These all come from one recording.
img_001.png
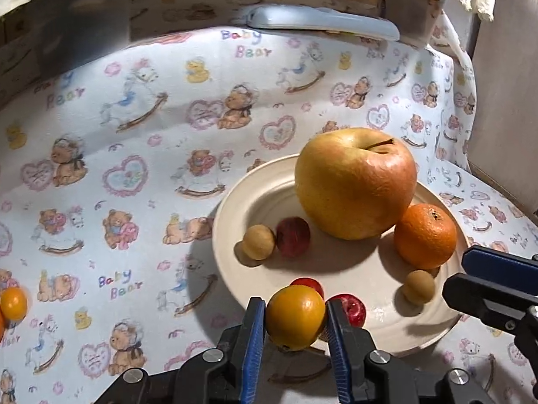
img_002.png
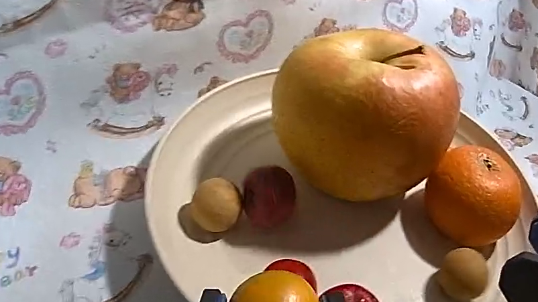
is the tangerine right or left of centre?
right
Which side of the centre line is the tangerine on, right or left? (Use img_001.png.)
right
